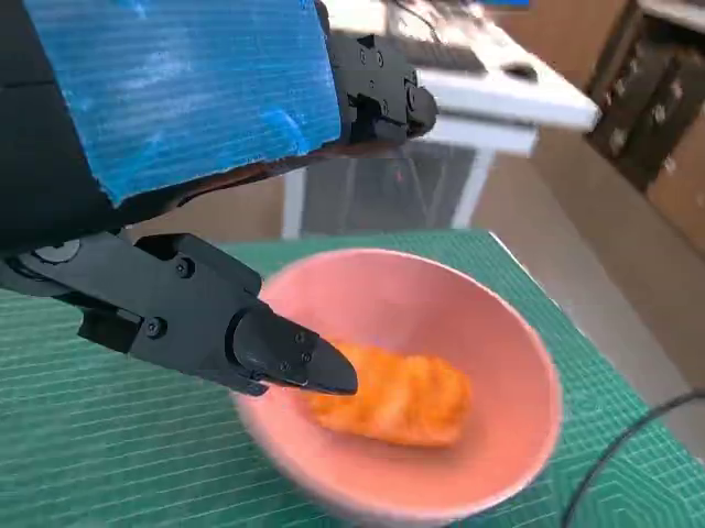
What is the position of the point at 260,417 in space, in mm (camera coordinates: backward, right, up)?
(-210, -44, -74)

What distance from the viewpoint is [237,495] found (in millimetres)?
275

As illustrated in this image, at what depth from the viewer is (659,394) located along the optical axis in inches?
47.23

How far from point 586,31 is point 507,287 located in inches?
99.18

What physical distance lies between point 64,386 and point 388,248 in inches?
13.42

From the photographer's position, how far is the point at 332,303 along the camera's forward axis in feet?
1.060

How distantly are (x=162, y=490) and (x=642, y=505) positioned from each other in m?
0.338

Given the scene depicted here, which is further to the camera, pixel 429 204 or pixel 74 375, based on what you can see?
pixel 429 204

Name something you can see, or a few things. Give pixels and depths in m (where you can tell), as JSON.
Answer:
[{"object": "bread", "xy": [392, 399]}, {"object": "bowl", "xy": [485, 331], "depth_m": 0.313}]

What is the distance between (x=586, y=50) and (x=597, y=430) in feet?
8.625

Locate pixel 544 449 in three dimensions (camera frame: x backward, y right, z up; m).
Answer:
(-0.227, 0.102, -0.097)

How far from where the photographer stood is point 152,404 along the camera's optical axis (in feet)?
1.033

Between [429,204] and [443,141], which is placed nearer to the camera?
[443,141]

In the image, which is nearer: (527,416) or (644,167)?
(527,416)

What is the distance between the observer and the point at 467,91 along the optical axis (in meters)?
0.875

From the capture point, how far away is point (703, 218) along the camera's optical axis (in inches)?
70.65

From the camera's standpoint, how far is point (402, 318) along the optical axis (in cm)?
34.2

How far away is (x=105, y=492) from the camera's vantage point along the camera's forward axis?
10.40 inches
